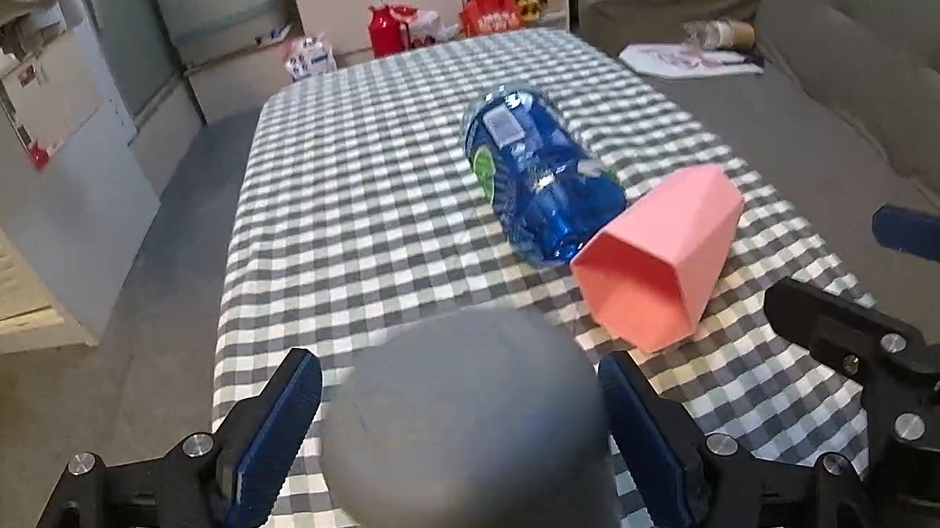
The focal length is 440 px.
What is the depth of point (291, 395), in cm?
9.2
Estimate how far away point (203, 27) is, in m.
1.474
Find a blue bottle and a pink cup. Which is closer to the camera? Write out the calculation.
Blue bottle: pixel (552, 197), depth ≈ 20.9 cm
Pink cup: pixel (683, 210), depth ≈ 18.6 cm
Comparison: 18.6 < 20.9
Closer: pink cup
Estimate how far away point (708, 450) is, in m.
0.069
